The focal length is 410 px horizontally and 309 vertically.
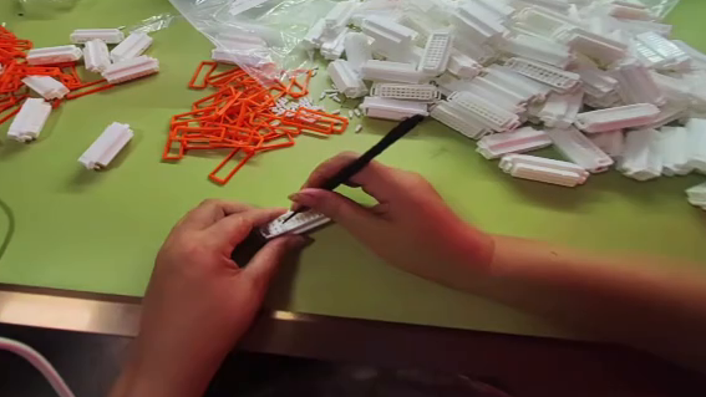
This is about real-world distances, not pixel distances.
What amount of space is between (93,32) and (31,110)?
0.461 ft

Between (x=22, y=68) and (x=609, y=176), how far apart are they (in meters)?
0.567

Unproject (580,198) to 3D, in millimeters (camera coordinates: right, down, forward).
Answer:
(170, -7, 372)

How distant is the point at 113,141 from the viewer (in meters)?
0.308

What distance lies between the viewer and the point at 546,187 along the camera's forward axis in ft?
1.225

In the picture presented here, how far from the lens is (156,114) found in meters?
0.349

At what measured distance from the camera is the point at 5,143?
31.5 centimetres

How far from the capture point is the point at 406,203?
261 millimetres

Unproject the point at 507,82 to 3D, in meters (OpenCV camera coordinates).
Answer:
(0.134, -0.134, 0.368)

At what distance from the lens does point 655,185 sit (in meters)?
0.387

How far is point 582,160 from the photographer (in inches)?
14.56

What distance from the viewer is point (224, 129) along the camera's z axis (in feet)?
1.120

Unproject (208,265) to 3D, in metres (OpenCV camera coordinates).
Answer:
(-0.085, 0.051, 0.248)

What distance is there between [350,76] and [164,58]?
203 millimetres

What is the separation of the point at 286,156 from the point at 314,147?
0.027 m

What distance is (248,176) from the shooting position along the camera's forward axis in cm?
33.9
